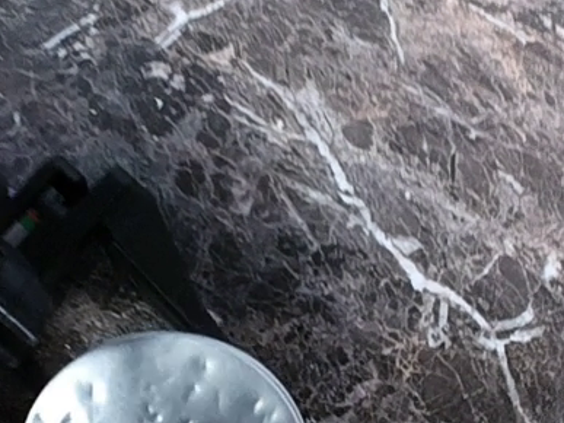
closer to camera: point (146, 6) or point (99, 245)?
Point (99, 245).
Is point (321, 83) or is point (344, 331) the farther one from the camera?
Point (321, 83).
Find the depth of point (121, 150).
24 centimeters.
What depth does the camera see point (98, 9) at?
28 centimeters.
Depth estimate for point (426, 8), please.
28 centimeters.
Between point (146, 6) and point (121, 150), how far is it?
10 centimeters.
